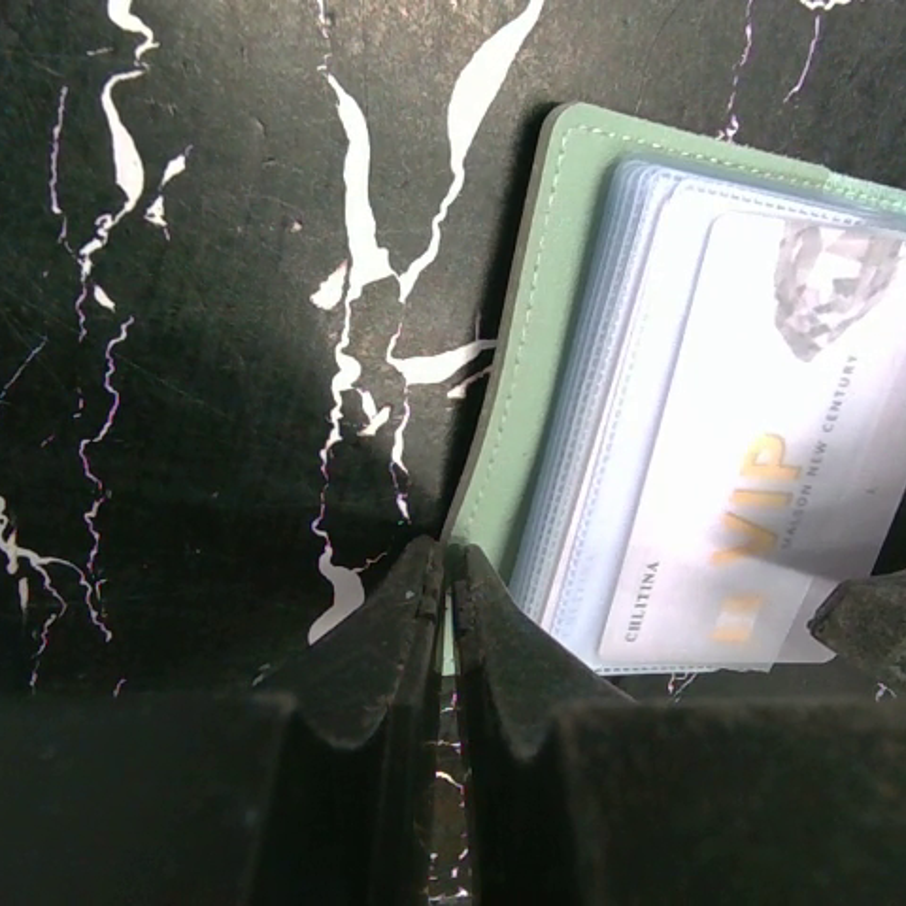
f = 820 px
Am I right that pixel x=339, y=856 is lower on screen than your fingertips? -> Yes.
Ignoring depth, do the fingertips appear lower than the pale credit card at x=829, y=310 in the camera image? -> Yes.
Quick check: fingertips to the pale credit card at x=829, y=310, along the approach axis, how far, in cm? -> 2.7 cm.
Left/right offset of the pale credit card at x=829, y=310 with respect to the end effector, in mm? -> Right 66 mm.
